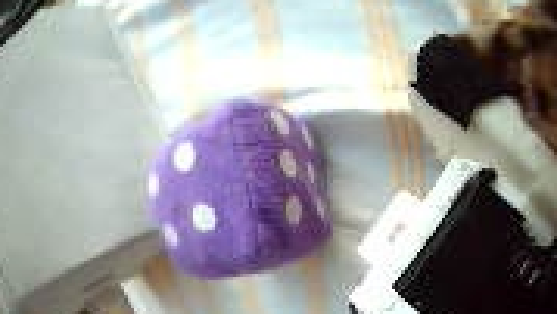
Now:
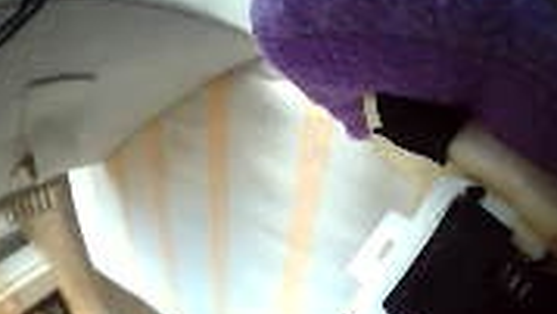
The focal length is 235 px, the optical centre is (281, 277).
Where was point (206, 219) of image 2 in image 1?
[210, 310]
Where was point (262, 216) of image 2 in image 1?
[236, 307]
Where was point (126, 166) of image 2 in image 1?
[155, 279]
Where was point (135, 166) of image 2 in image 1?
[161, 279]
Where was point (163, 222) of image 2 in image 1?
[188, 313]
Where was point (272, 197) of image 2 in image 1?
[236, 296]
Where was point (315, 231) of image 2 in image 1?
[265, 313]
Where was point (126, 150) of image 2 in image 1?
[152, 269]
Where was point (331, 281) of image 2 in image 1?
out of view
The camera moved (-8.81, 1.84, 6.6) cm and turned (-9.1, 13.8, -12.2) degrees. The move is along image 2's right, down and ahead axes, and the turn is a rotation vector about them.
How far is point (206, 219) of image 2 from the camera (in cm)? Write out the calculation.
Match in image 1: (210, 310)
Lens distortion: small
Without the rotation = (210, 310) rotated by (9.1, -13.8, 12.2) degrees = (141, 250)
Disparity in x = 141 - 206 = -65 px
Pixels from centre = 141 - 281 = -140 px
Depth = (focal length * move right - pixels from centre * move ahead) / disparity = (235 * (-8.81) - (-140) * 6.6) / (-65) = (-2070.35 - (-924)) / (-65) = -1146.35 / (-65) = 17.6 cm
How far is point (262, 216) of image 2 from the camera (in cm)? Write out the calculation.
Match in image 1: (236, 307)
Lens distortion: small
Without the rotation = (236, 307) rotated by (9.1, -13.8, 12.2) degrees = (172, 253)
Disparity in x = 172 - 262 = -90 px
Pixels from centre = 172 - 281 = -109 px
Depth = (focal length * move right - pixels from centre * move ahead) / disparity = (235 * (-8.81) - (-109) * 6.6) / (-90) = (-2070.35 - (-719.4)) / (-90) = -1350.95 / (-90) = 15.0 cm
